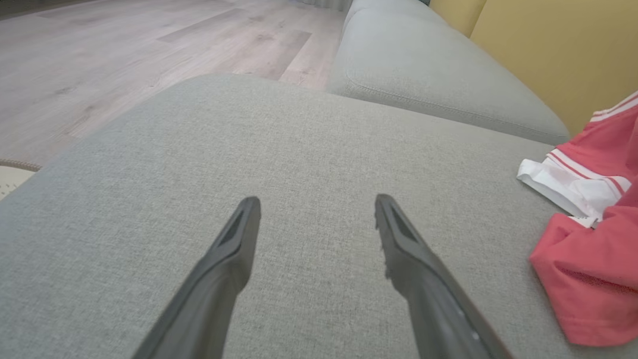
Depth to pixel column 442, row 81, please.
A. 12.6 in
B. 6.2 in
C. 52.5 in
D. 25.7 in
D
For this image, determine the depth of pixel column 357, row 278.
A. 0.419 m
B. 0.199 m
B
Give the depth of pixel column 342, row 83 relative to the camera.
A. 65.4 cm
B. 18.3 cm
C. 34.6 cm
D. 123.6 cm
A
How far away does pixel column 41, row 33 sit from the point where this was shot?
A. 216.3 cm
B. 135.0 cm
B
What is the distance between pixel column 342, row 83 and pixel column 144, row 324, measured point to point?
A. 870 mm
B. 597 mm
B
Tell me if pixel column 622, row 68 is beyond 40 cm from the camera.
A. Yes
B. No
A
